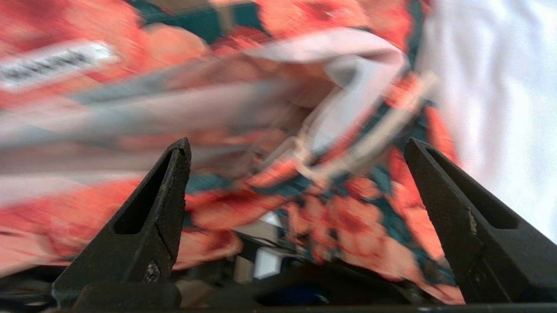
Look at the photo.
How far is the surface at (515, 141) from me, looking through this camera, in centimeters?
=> Around 26.2 cm.
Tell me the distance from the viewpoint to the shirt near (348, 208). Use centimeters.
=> 40.6 cm from the camera.
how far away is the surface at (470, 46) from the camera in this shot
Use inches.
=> Depth: 10.6 in.
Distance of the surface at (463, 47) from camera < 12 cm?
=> no
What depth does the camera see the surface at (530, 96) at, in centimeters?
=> Close to 24.8 cm.
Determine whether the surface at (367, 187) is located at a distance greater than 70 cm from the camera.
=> no
